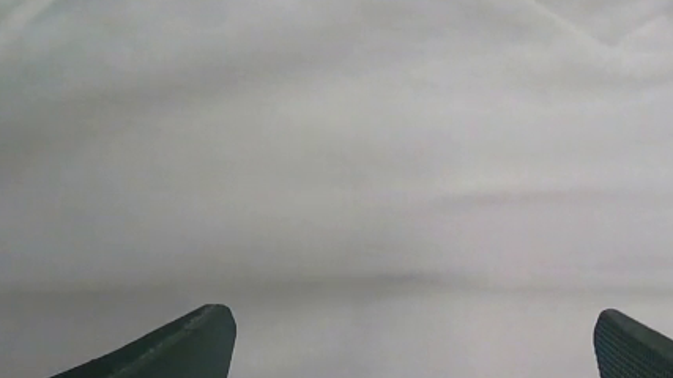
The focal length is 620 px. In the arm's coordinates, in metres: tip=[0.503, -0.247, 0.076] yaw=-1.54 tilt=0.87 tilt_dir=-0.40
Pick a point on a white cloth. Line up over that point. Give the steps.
White cloth: at (424, 115)
Spot straight below the gripper: (332, 283)
Error right in the picture ≈ 0.033 m
Error up in the picture ≈ 0.055 m
Picture right, in the arm's axes = (cos(yaw), sin(yaw)) = (cos(-1.54), sin(-1.54)) = (0.031, -1.000)
Picture up, in the arm's axes = (-sin(yaw), cos(yaw)) = (1.000, 0.031)
Move = error right * picture right + error up * picture up = 0.033 * (0.031, -1.000) + 0.055 * (1.000, 0.031) = (0.056, -0.031) m
Target = tip + move = (0.503, -0.247) + (0.056, -0.031) = (0.559, -0.278) m
Length of the move = sqrt(0.056^2 + (-0.031)^2) = 0.064 m
Lined up to begin with (within 0.02 m)? 0.064 >= 0.02, so no
